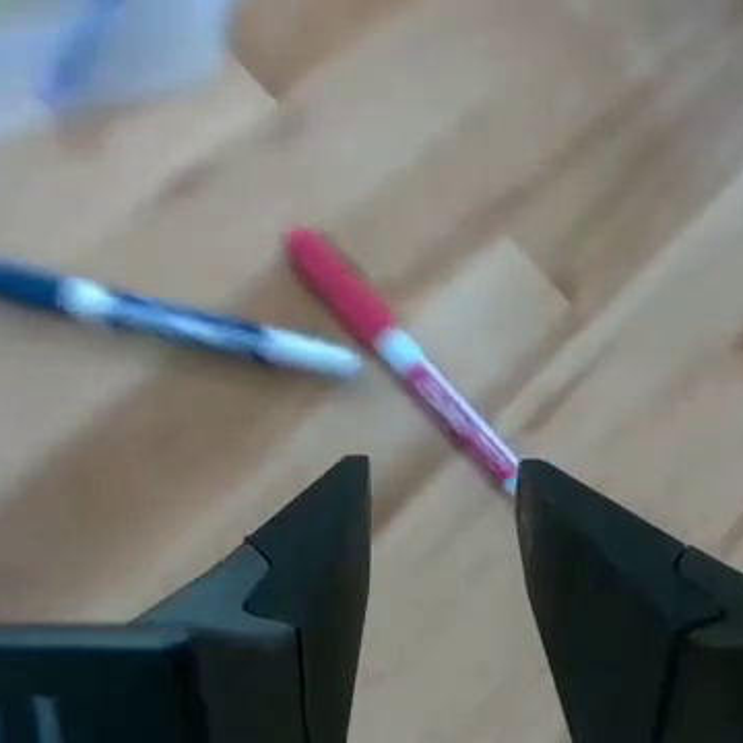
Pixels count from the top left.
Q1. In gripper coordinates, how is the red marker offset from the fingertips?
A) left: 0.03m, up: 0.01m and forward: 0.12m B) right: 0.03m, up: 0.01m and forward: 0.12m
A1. A

